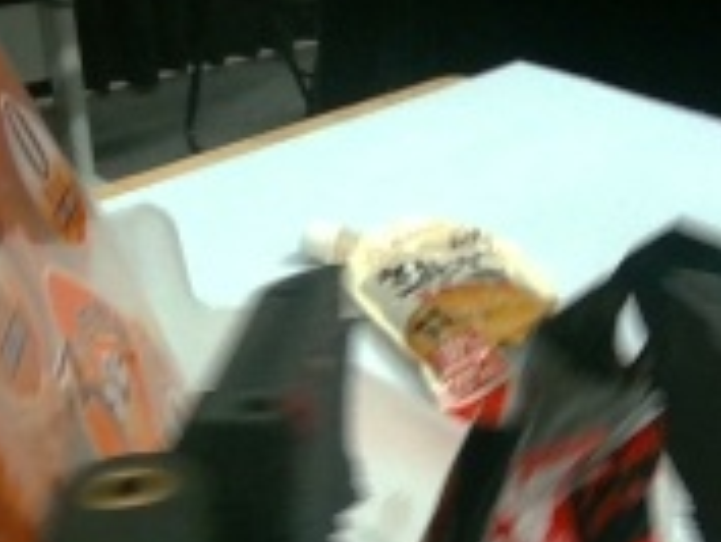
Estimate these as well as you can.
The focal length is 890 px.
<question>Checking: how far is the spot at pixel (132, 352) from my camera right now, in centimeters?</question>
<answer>22.0 cm, roughly.</answer>
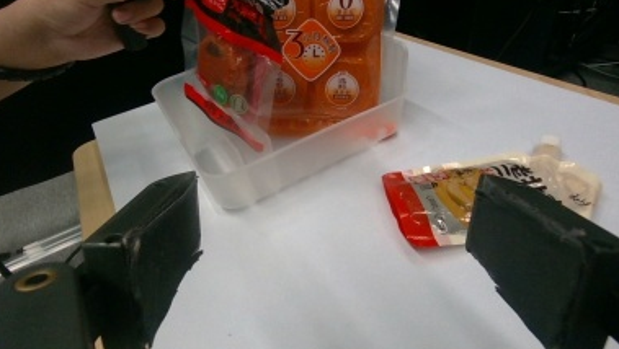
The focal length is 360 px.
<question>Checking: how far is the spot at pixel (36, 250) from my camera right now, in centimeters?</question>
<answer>124.4 cm, roughly.</answer>
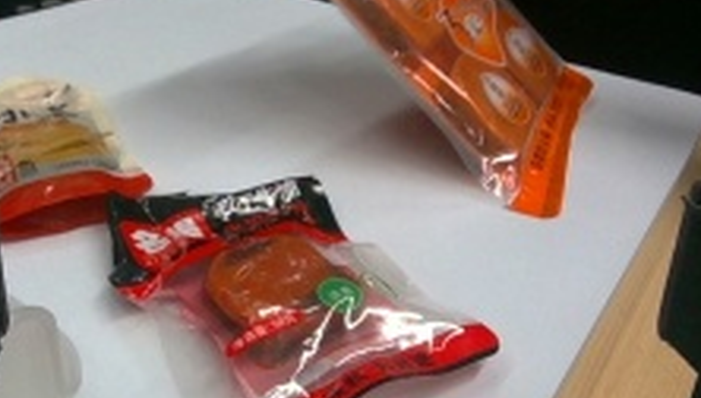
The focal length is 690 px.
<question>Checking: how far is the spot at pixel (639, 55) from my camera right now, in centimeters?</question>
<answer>109.3 cm, roughly.</answer>
